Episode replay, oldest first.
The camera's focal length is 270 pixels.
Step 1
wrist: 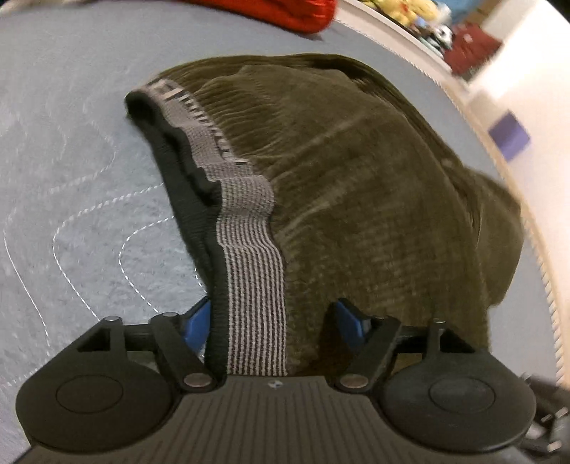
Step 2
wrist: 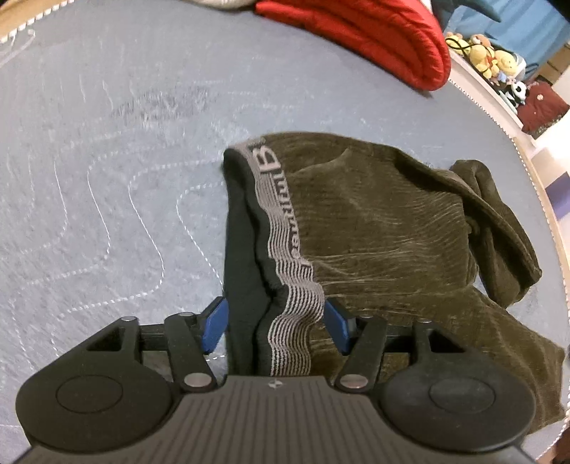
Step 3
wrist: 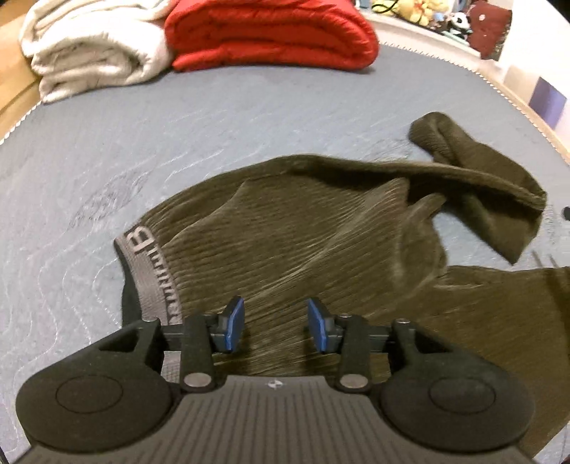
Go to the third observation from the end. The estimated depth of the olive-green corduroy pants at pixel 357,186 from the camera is one hundred eighty-five millimetres.
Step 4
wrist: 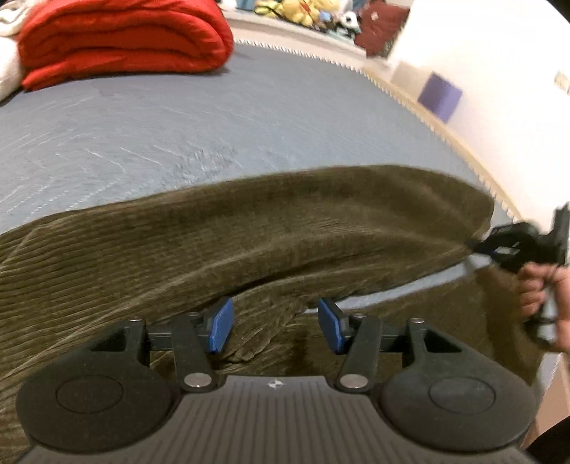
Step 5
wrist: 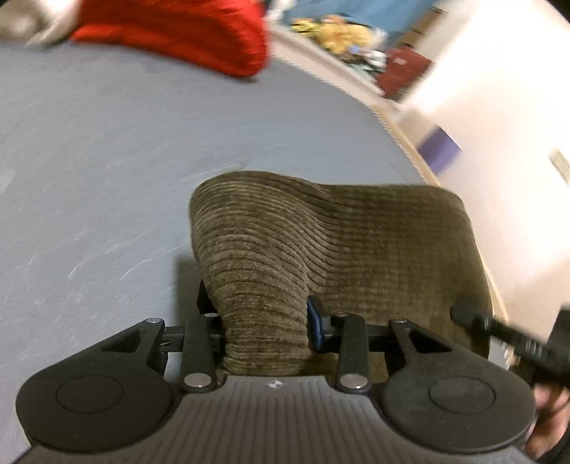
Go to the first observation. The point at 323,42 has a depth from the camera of five hundred seventy-eight millimetres.
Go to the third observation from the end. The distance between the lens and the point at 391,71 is seven hundred six millimetres.
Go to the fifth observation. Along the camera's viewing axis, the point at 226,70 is six hundred sixty-seven millimetres out.
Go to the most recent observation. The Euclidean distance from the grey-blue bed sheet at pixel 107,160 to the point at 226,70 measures five hundred thirty-five millimetres.
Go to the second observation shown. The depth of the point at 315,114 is three hundred seventy-eight millimetres.
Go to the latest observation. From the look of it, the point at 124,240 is two hundred seventy millimetres from the camera.
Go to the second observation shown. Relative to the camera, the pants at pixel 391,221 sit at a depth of three hundred one millimetres.
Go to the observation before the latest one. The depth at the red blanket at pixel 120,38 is four hundred eleven millimetres.
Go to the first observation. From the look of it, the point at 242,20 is four hundred sixty-nine millimetres from the camera.
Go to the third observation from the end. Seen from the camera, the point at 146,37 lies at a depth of four hundred eighty-one millimetres.
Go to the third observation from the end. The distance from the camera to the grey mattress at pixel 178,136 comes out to four hundred twenty-one millimetres.
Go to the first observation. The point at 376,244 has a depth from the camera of one hundred seventy-two millimetres.
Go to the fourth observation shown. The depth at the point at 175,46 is four hundred ninety-three millimetres.
